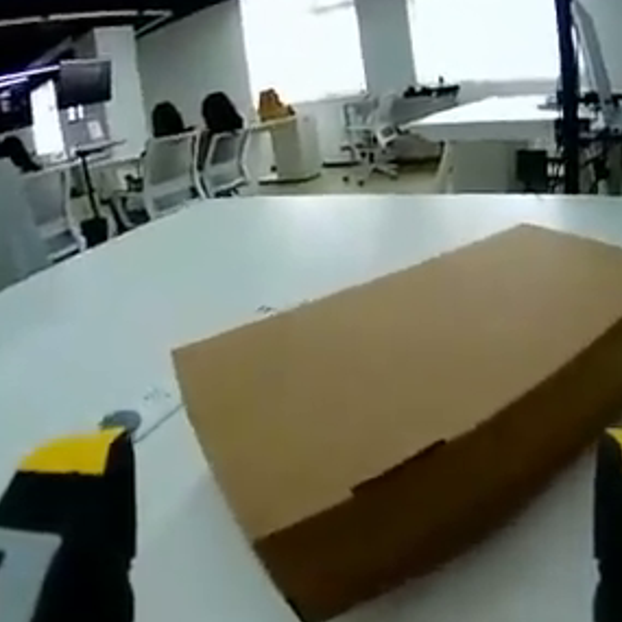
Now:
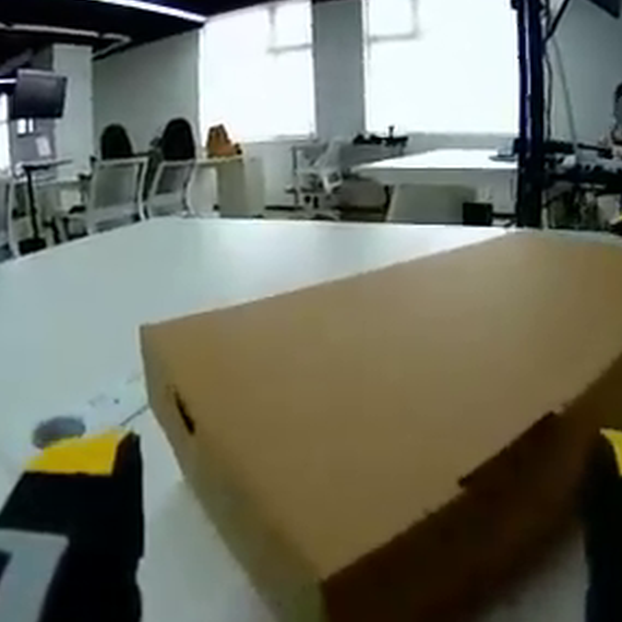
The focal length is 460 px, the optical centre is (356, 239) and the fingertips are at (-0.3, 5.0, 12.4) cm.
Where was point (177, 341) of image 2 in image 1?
[198, 362]
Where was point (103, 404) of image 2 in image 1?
[156, 398]
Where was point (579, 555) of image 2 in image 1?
[549, 527]
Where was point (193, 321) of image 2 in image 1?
[211, 343]
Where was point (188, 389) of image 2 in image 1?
[197, 408]
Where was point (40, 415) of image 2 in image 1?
[103, 411]
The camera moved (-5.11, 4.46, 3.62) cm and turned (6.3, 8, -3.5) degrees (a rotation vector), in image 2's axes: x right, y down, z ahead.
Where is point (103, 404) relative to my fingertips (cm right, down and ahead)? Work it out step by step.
Same point in image 1: (156, 398)
Lens distortion: too large to triangulate
Estimated depth ≈ 26.9 cm
Right of the camera ≈ -17.6 cm
Down from the camera ≈ 11.5 cm
From the fingertips = (right, down, depth) - fingertips = (-17.6, 11.5, 26.9) - (-0.3, 5.0, 12.4) = (-17.3, 6.5, 14.5) cm
Between the fingers? no
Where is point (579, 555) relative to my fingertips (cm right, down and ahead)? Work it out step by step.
Same point in image 1: (549, 527)
Lens distortion: too large to triangulate
Estimated depth ≈ 14.5 cm
Right of the camera ≈ 9.5 cm
Down from the camera ≈ 13.5 cm
From the fingertips = (right, down, depth) - fingertips = (9.5, 13.5, 14.5) - (-0.3, 5.0, 12.4) = (9.8, 8.5, 2.1) cm
Between the fingers? no
